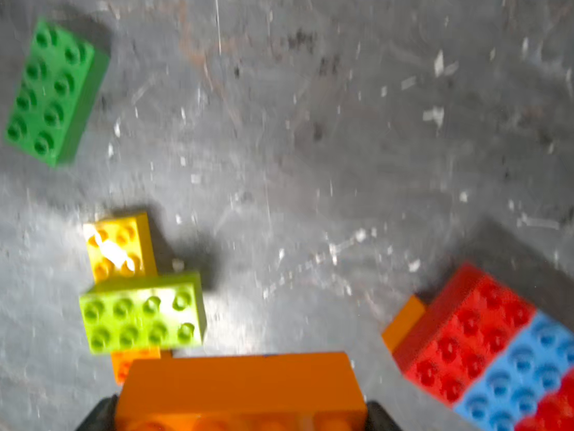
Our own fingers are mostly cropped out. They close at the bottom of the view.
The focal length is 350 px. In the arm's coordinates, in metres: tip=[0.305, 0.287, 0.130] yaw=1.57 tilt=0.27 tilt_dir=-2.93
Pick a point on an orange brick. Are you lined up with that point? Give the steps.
Orange brick: at (249, 427)
Where the gripper would land: (247, 416)
Gap right in the image ≈ 0.001 m
Gap up in the image ≈ 0.005 m (measured parallel to the ground, though from here the point appears below the landing spot)
Image right, in the arm's axes = (cos(yaw), sin(yaw)) = (cos(1.57), sin(1.57)) = (0.001, 1.000)
Image up, in the arm's axes = (-sin(yaw), cos(yaw)) = (-1.000, 0.001)
Move = gap right × image right + gap up × image up = 0.001 × (0.001, 1.000) + 0.005 × (-1.000, 0.001) = (-0.005, 0.001) m
New position = tip + move = (0.305, 0.287) + (-0.005, 0.001) = (0.300, 0.288) m
Length of the move = √((-0.005)² + 0.001²) = 0.005 m
Lined up (within 0.02 m)? 0.005 < 0.02, so yes
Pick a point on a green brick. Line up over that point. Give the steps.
Green brick: at (66, 65)
Where the gripper would land: (247, 416)
Gap right in the image ≈ -0.100 m
Gap up in the image ≈ 0.105 m
Image right, in the arm's axes = (cos(yaw), sin(yaw)) = (cos(1.57), sin(1.57)) = (0.001, 1.000)
Image up, in the arm's axes = (-sin(yaw), cos(yaw)) = (-1.000, 0.001)
Move = gap right × image right + gap up × image up = -0.100 × (0.001, 1.000) + 0.105 × (-1.000, 0.001) = (-0.105, -0.100) m
New position = tip + move = (0.305, 0.287) + (-0.105, -0.100) = (0.200, 0.187) m
Length of the move = √((-0.105)² + (-0.100)²) = 0.145 m
Lined up already (within 0.02 m)? 0.145 ≥ 0.02, so no
